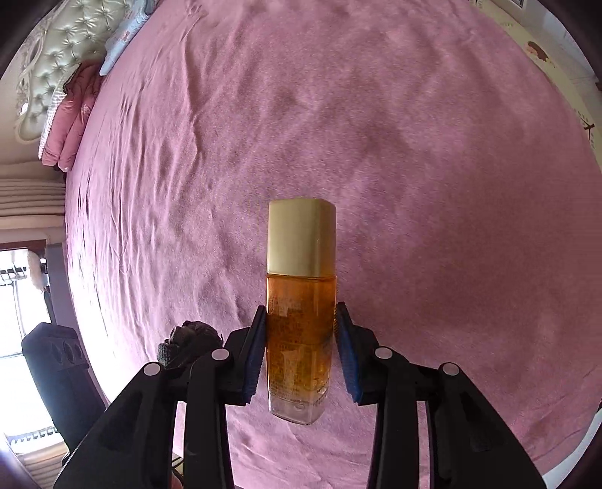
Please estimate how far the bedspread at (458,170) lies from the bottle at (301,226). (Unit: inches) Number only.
4.5
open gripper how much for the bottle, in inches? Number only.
1.3
